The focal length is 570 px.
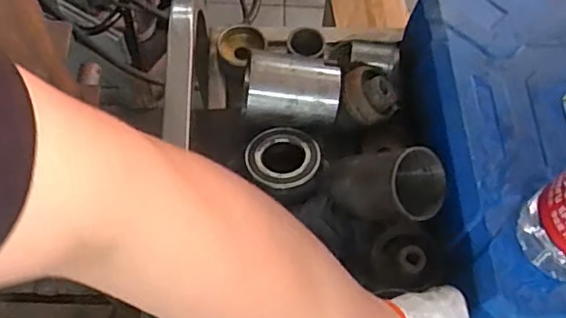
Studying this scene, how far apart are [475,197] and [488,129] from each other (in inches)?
2.97

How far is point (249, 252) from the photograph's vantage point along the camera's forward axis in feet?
0.839

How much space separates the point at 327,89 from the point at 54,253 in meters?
0.456

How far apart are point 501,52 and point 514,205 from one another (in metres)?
0.177

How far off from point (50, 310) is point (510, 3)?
1.068m

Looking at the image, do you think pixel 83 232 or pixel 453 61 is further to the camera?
pixel 453 61

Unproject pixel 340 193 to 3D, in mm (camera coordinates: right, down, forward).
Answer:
(62, 37, 614)

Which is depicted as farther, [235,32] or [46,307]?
[46,307]

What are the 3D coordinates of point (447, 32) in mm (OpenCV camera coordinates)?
(179, -137, 625)

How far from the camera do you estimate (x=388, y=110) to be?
2.169 ft

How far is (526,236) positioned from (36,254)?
44.0cm

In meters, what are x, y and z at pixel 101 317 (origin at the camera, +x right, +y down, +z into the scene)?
(-0.388, 0.339, 1.227)

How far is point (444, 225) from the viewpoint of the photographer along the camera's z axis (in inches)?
22.97

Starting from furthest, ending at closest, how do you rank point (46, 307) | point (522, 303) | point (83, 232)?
point (46, 307), point (522, 303), point (83, 232)

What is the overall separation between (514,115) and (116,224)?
474 millimetres

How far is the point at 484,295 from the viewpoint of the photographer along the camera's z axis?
1.644 feet

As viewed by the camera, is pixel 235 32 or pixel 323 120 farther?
pixel 235 32

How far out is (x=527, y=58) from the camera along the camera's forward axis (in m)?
0.615

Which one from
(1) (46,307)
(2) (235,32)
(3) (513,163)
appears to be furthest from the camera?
(1) (46,307)

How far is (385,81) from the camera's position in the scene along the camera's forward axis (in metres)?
0.661

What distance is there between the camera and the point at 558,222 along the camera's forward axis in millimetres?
454

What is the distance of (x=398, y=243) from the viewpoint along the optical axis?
581mm

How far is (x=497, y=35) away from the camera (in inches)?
24.70
